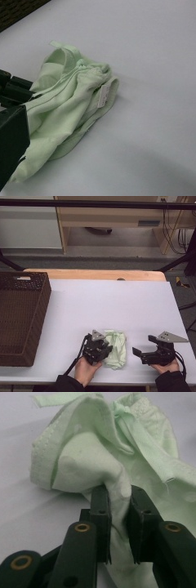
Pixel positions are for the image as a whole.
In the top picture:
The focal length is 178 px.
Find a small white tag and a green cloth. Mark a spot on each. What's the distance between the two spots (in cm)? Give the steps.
Small white tag: pixel (103, 95), depth ≈ 15.6 cm
Green cloth: pixel (65, 118), depth ≈ 14.7 cm
Offset in the image plane ≈ 3.7 cm
Depth offset = 15.6 − 14.7 = 0.9 cm
Total distance = √(offset in the image plane² + depth offset²) = √(3.7² + 0.9²) = 3.8 cm
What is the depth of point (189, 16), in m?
0.247
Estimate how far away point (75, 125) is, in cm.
14.8
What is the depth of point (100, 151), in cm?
14.7
